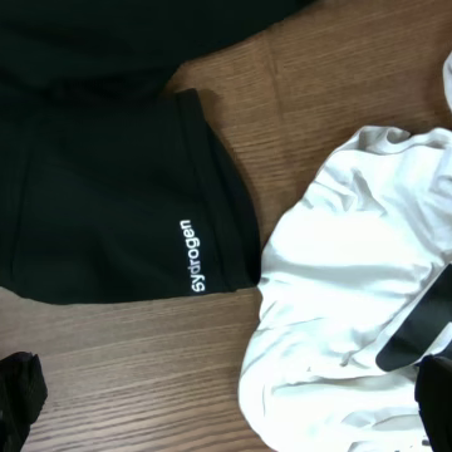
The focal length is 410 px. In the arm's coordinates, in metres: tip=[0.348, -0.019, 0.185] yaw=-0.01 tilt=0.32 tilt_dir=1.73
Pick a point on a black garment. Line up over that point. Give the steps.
Black garment: pixel (28, 176)
Going straight down, the gripper lands at: (246, 242)
Gap right in the image ≈ -0.160 m
Gap up in the image ≈ 0.045 m
Image right, in the arm's axes = (cos(yaw), sin(yaw)) = (cos(-0.01), sin(-0.01)) = (1.000, -0.010)
Image up, in the arm's axes = (-sin(yaw), cos(yaw)) = (0.010, 1.000)
Move = gap right × image right + gap up × image up = -0.160 × (1.000, -0.010) + 0.045 × (0.010, 1.000) = (-0.160, 0.047) m
New position = tip + move = (0.348, -0.019) + (-0.160, 0.047) = (0.188, 0.028) m
Distance to move = √((-0.160)² + 0.047²) = 0.167 m
Lined up already (within 0.02 m)? 0.167 ≥ 0.02, so no
